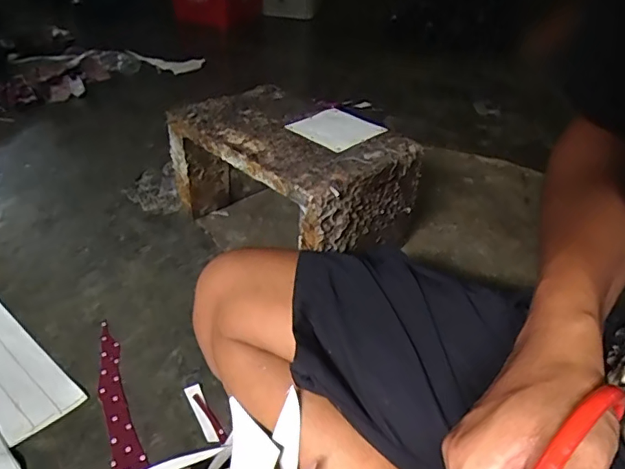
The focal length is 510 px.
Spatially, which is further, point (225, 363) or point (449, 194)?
point (449, 194)

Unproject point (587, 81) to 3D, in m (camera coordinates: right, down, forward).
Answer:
(0.658, -0.366, 1.217)

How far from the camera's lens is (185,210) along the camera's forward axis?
802 millimetres

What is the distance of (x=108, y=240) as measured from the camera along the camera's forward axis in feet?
2.476

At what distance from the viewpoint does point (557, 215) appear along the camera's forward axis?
1.213 feet

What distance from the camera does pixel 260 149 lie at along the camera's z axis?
0.648 metres

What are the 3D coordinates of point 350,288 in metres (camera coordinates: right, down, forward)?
(0.034, 0.049, 0.458)

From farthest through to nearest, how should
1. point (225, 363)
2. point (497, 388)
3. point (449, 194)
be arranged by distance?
point (449, 194), point (225, 363), point (497, 388)

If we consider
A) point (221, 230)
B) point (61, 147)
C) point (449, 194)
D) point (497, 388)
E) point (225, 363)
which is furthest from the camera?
point (61, 147)

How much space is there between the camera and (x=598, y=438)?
221 millimetres

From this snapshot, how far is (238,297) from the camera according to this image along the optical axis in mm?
471

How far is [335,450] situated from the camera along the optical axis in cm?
39.3

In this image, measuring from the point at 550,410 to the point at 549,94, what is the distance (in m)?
1.176

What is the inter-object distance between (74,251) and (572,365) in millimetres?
683

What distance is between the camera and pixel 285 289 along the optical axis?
0.460 meters

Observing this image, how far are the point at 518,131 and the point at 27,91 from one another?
1124 millimetres

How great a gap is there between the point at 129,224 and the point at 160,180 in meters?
0.161

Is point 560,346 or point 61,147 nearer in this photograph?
point 560,346

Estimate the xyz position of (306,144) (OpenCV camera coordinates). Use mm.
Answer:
(-8, -119, 666)

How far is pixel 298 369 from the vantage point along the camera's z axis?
404 mm

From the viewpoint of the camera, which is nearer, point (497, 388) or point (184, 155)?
point (497, 388)

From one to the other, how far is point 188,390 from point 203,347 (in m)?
0.077

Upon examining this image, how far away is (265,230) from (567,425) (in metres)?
0.606
